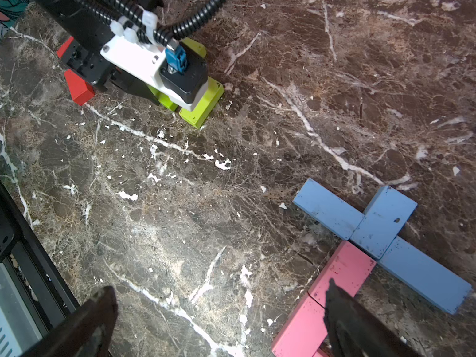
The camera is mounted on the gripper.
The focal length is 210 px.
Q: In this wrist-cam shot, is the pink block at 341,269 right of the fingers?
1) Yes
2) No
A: 1) Yes
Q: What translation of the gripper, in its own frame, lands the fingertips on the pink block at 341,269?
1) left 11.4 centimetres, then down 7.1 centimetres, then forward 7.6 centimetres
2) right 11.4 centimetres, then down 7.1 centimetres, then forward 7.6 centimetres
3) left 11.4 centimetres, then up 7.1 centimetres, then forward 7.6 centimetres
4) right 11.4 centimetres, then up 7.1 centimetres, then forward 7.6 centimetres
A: 2) right 11.4 centimetres, then down 7.1 centimetres, then forward 7.6 centimetres
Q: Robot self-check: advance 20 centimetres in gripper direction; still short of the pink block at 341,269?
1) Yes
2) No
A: 2) No
